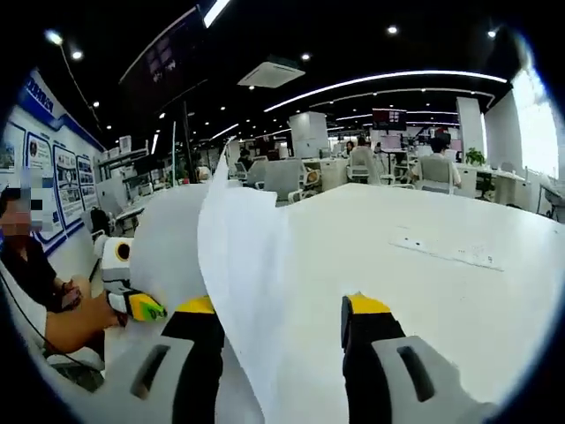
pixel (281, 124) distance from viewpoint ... 5.116 metres
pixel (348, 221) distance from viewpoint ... 0.509 metres
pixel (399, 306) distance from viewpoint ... 0.197 metres
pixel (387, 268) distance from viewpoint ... 0.284 metres
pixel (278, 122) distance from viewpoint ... 5.085 metres
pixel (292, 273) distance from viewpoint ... 0.321 metres
